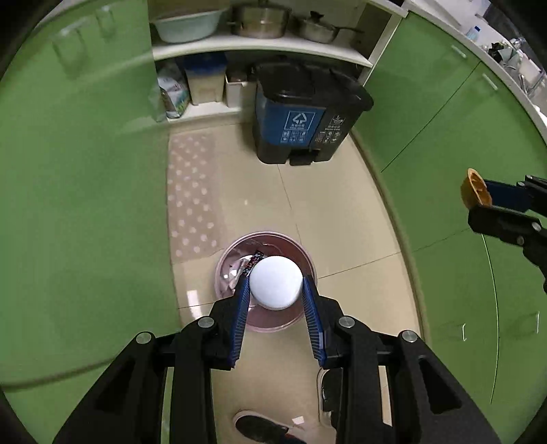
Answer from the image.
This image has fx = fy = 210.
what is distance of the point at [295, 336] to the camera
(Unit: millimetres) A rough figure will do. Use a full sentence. The point at [295, 336] appears at a camera distance of 646 millimetres.
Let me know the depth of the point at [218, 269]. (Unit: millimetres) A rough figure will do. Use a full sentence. The scene depth at the point at [218, 269] is 401 millimetres.
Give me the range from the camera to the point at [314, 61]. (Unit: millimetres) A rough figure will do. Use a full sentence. The point at [314, 61] appears at a camera distance of 644 millimetres.
